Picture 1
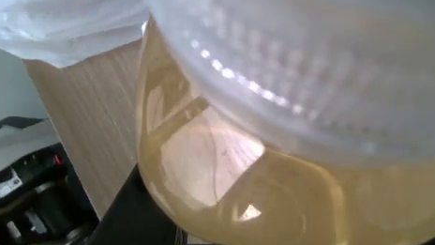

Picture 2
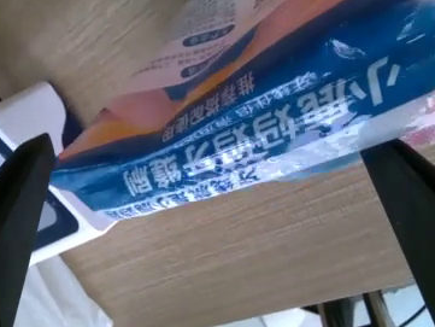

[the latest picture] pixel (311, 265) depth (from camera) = 260 millimeters
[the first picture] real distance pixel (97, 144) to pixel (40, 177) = 693 millimeters
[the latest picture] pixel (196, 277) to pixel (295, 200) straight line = 99 millimeters
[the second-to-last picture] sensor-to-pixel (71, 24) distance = 315 millimeters
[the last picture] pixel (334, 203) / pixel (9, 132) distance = 195 millimeters
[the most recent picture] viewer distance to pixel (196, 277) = 291 millimeters
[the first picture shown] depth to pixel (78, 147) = 342 millimeters
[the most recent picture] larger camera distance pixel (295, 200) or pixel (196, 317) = pixel (196, 317)
